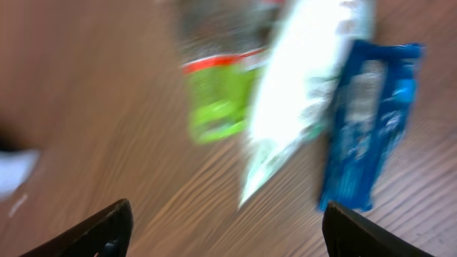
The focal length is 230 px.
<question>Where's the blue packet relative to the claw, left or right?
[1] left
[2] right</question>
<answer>2</answer>
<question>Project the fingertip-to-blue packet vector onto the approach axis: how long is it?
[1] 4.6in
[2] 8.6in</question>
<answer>1</answer>
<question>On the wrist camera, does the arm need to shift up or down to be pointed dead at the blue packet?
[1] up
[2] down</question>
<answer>1</answer>
